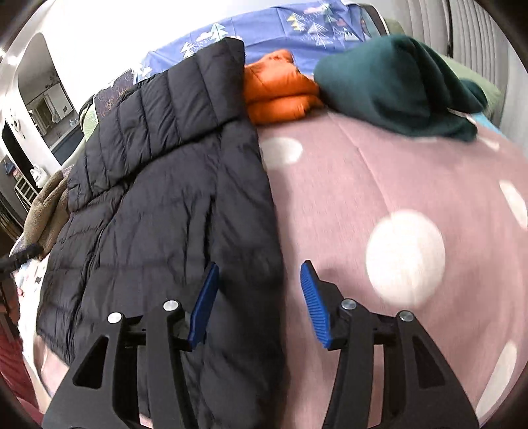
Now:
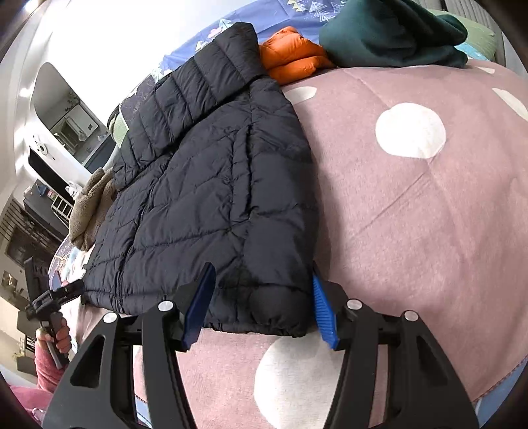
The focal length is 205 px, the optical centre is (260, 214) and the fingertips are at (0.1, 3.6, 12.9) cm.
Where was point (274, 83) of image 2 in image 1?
[251, 136]
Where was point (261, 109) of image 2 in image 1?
[230, 174]
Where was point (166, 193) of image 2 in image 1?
[114, 252]
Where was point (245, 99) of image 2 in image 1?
[213, 146]
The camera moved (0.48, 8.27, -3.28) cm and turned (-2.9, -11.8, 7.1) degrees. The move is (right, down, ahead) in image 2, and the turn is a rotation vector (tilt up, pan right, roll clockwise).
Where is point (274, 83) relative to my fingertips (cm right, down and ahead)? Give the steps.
In image 1: (251, 136)
Lens distortion: too large to triangulate
Depth ≈ 23.7 cm
Right of the camera ≈ 1.8 cm
Down from the camera ≈ -17.9 cm
Offset = (right, down, depth) - fingertips = (1.8, -17.9, 23.7) - (0.1, 3.6, 12.9) = (1.7, -21.5, 10.8) cm
Between the fingers? no
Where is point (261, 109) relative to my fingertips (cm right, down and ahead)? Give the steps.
In image 1: (230, 174)
Lens distortion: too large to triangulate
Depth ≈ 22.5 cm
Right of the camera ≈ 0.1 cm
Down from the camera ≈ -12.8 cm
Offset = (right, down, depth) - fingertips = (0.1, -12.8, 22.5) - (0.1, 3.6, 12.9) = (0.0, -16.4, 9.6) cm
Between the fingers? no
